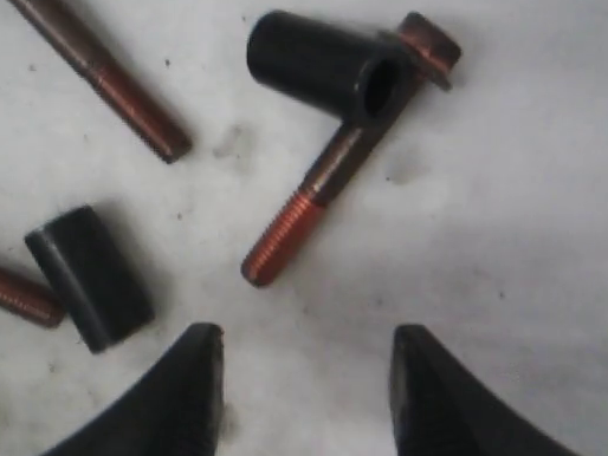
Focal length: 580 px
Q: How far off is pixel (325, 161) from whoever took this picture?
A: 13.9 centimetres.
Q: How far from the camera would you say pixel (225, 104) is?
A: 14.7 centimetres.
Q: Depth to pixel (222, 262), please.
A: 15.6 centimetres.
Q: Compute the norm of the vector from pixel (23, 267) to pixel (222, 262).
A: 5.8 centimetres.
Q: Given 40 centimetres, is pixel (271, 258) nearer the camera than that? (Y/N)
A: Y.
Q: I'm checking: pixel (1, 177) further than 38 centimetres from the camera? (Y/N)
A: N.
